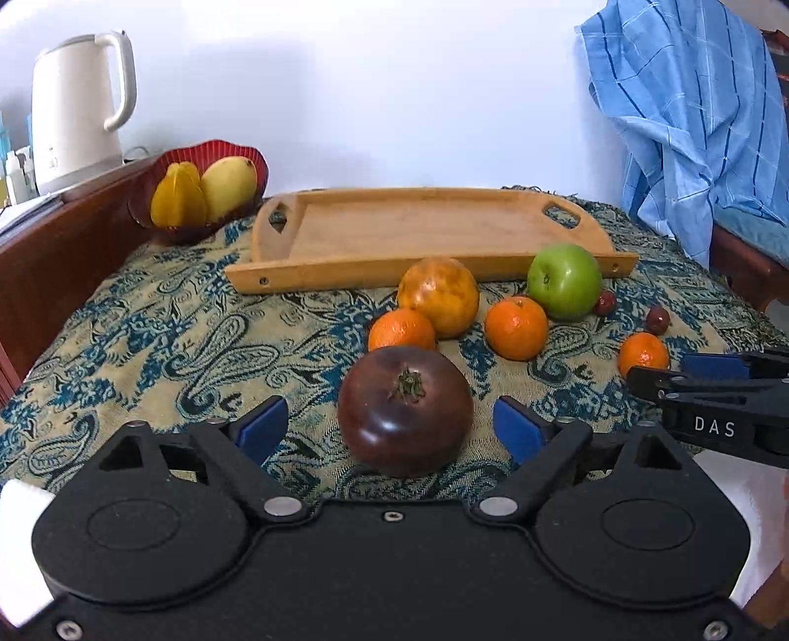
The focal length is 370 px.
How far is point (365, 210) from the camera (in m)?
0.458
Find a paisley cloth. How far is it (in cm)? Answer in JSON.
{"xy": [165, 345], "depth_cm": 24.1}
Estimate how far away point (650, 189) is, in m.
0.645
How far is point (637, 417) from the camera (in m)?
0.184
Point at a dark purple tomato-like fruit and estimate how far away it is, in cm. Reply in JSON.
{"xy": [404, 406], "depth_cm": 15.5}
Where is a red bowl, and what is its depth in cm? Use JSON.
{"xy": [203, 154], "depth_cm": 51.2}
